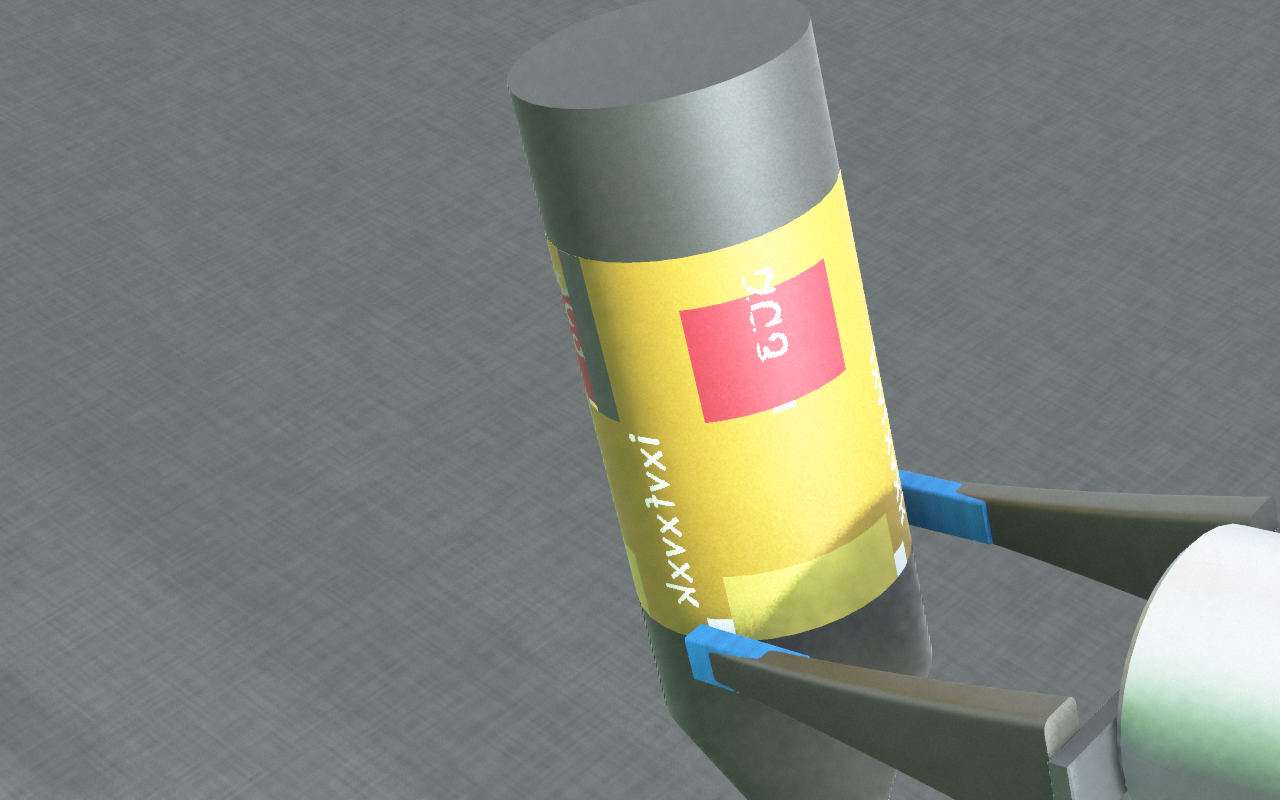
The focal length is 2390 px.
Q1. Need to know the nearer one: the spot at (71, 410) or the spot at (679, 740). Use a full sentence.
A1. Comparing how far the spot at (71, 410) and the spot at (679, 740) are from the camera, the nearer is the spot at (679, 740).

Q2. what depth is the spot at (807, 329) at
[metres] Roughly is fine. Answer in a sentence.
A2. The distance between the camera and the spot at (807, 329) comes out to 0.6 m.

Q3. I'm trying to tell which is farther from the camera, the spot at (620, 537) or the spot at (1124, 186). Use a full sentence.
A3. Between the spot at (620, 537) and the spot at (1124, 186), the one lying at greater depth is the spot at (1124, 186).

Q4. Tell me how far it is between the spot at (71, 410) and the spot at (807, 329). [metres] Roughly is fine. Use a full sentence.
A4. distance from the spot at (71, 410) to the spot at (807, 329) is roughly 0.8 m

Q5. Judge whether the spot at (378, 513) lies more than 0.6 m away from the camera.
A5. yes

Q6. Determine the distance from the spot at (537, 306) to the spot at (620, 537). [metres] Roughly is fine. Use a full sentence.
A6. distance from the spot at (537, 306) to the spot at (620, 537) is roughly 0.2 m

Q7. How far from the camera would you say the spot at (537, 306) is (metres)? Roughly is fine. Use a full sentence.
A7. The z-distance from the camera to the spot at (537, 306) is 1.4 m.

